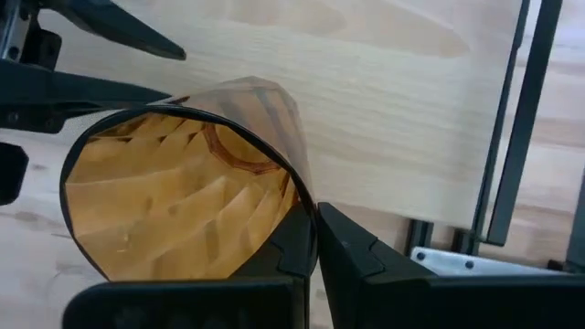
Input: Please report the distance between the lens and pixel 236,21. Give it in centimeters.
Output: It's roughly 21.9 cm from the lens.
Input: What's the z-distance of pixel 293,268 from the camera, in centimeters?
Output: Around 6.1 cm.
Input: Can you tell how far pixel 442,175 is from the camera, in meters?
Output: It's 0.214 m away.
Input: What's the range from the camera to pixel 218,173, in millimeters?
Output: Maybe 143 mm.
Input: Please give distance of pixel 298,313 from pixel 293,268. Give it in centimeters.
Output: Close to 2.5 cm.
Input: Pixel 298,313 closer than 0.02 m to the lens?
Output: No
